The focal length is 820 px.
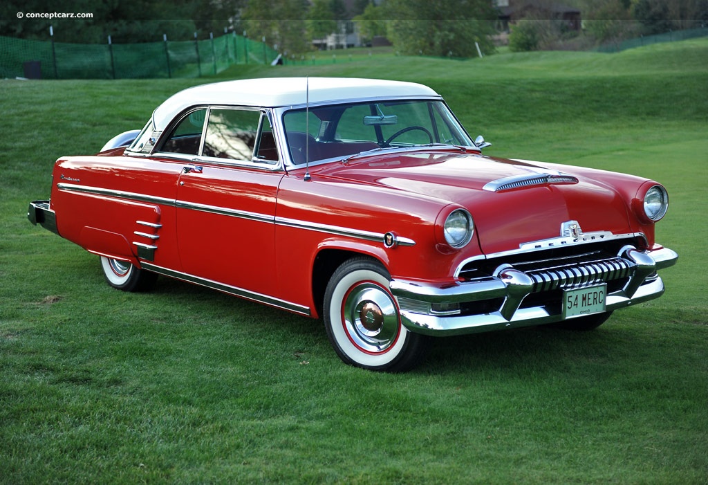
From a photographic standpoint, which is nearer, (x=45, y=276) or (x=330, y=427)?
(x=330, y=427)

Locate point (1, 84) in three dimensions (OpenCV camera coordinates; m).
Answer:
(-8.41, -3.76, 19.55)

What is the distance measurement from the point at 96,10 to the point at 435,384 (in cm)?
3803

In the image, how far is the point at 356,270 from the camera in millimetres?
4652

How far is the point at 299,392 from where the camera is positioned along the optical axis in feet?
14.3

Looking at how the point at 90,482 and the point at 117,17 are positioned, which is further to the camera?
the point at 117,17

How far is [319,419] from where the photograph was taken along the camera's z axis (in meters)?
4.03

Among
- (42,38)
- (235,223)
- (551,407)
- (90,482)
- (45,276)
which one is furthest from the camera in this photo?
(42,38)

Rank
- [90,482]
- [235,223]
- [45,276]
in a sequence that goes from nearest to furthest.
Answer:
[90,482]
[235,223]
[45,276]

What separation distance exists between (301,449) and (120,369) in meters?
1.54

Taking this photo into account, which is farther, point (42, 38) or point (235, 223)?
point (42, 38)

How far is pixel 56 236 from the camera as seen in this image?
30.1ft

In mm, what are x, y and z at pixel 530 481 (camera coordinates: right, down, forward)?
(722, 978, 3354)

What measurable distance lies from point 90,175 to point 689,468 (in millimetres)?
4994

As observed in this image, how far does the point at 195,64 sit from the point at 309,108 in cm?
2851

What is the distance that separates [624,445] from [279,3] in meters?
71.4

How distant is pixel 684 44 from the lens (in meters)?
42.2

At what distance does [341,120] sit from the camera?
217 inches

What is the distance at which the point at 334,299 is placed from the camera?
479 cm

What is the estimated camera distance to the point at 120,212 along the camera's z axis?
6324 millimetres

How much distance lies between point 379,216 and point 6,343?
2.56 m

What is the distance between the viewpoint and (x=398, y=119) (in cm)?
569

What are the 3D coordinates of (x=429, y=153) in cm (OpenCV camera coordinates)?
(52, -61, 565)
